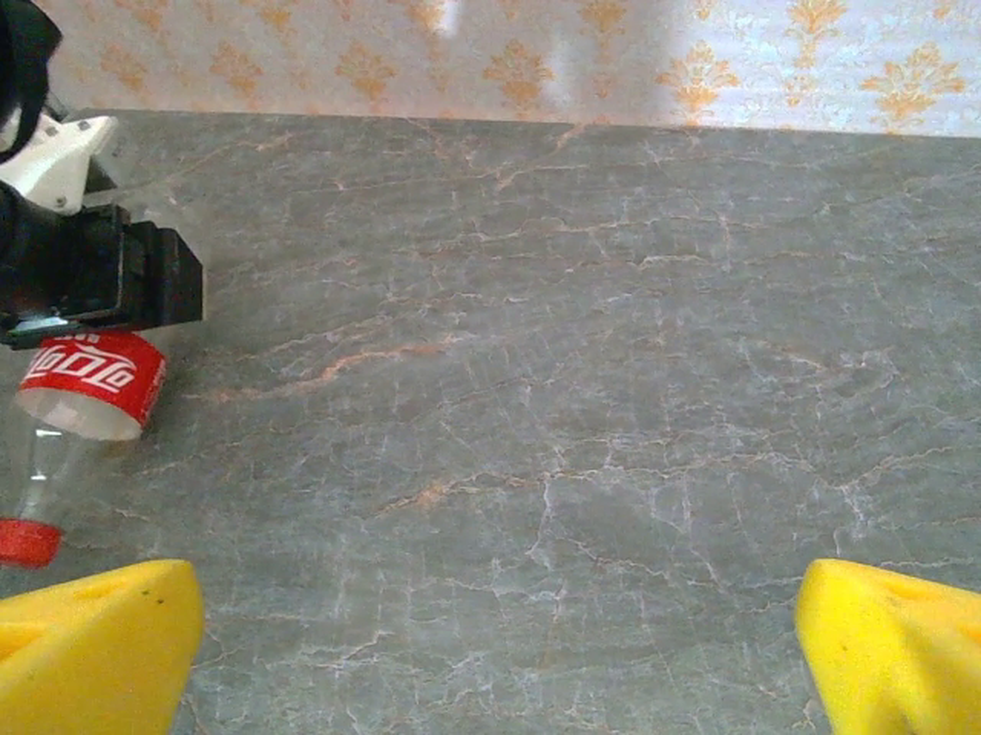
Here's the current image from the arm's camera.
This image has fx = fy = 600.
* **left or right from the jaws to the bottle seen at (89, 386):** left
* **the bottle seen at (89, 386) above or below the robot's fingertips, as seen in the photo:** above
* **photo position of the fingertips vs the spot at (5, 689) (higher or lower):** higher
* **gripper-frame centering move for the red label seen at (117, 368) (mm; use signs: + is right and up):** [-220, -81]
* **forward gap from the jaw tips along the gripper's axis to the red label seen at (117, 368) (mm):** 239
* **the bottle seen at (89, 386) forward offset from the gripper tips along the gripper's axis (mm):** 221
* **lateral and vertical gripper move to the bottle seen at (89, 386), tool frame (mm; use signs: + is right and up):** [-226, -83]
